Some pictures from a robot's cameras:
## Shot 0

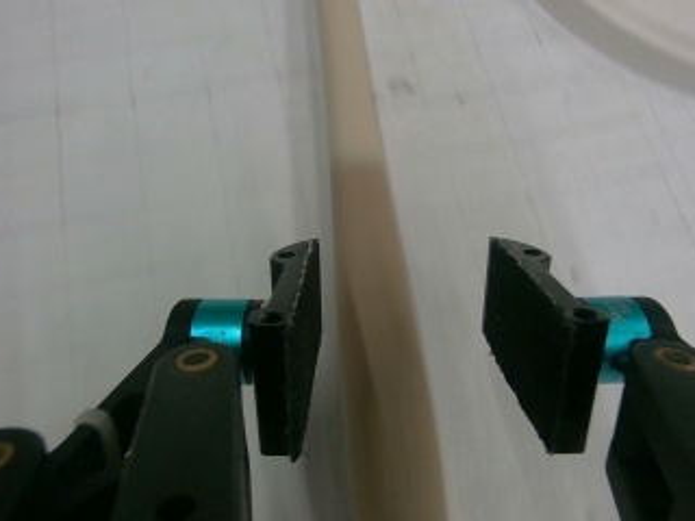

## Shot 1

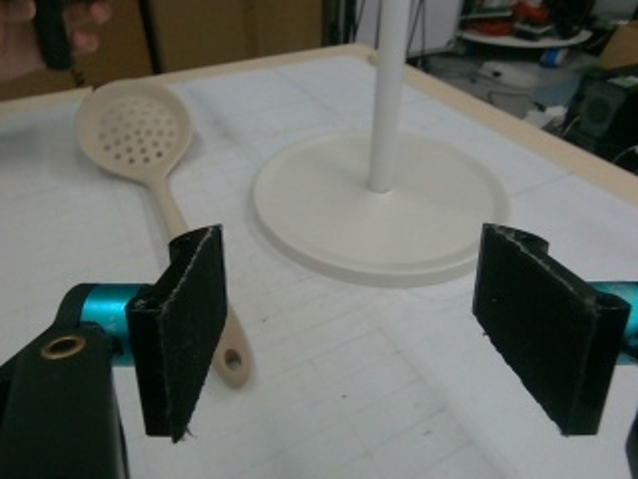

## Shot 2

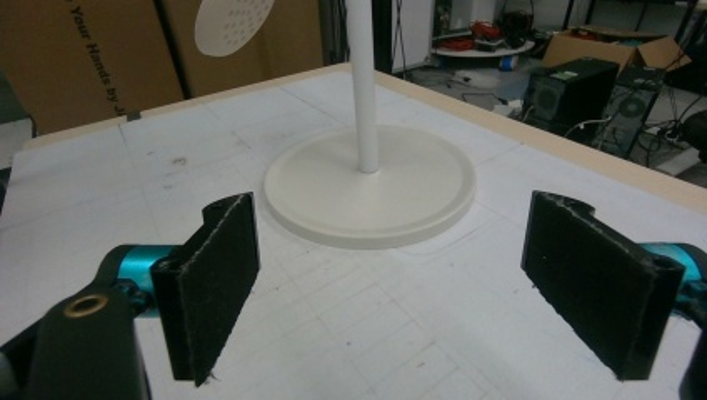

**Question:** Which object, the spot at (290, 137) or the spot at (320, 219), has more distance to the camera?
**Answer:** That's the spot at (290, 137).

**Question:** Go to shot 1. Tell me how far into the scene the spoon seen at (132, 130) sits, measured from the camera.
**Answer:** 40.1 centimetres.

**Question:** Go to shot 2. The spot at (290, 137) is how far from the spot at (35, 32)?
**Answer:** Around 158.9 centimetres.

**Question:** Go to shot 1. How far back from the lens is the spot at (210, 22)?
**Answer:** Its depth is about 184.2 centimetres.

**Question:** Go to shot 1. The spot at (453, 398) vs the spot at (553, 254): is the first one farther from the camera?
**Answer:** no

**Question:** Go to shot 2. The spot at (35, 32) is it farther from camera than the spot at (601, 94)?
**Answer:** no

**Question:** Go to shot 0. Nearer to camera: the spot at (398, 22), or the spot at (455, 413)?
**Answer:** It's the spot at (455, 413).

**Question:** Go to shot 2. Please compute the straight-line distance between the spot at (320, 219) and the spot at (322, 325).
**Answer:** It's about 9.7 centimetres.

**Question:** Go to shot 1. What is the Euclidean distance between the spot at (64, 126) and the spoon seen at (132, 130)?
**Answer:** Looks like 13.1 centimetres.

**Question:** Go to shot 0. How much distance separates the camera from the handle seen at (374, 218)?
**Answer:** Maybe 14.5 centimetres.

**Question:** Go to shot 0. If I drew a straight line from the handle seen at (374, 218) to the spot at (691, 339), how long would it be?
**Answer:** It's about 10.3 centimetres.

